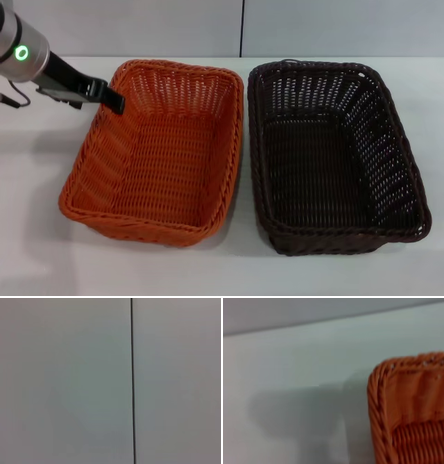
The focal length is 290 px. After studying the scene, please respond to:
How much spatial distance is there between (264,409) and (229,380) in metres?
0.059

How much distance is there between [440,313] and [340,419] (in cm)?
22.7

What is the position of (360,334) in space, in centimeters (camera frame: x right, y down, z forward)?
(3.8, -6.6, 40.3)

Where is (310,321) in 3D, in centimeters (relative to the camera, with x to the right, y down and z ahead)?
(-3.2, -8.2, 39.8)

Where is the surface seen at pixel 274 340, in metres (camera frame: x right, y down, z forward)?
(-0.078, -0.054, 0.390)

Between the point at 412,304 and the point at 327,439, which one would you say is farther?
the point at 412,304

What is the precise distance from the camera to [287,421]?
34.0 centimetres

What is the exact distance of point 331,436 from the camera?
33.5 centimetres

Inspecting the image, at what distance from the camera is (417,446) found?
337 millimetres

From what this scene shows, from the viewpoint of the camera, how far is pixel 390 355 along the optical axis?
390 mm

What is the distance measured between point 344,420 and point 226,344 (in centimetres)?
18.2

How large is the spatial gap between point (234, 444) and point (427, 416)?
224 mm

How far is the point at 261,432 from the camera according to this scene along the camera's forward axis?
33.3 centimetres

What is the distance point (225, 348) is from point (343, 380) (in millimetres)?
157

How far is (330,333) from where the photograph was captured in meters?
0.400

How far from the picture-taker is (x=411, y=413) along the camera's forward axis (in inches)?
13.38

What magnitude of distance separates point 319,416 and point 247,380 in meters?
0.100

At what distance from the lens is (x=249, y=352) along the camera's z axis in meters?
0.379

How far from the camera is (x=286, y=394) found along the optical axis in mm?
355

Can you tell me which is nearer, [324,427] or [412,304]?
[324,427]
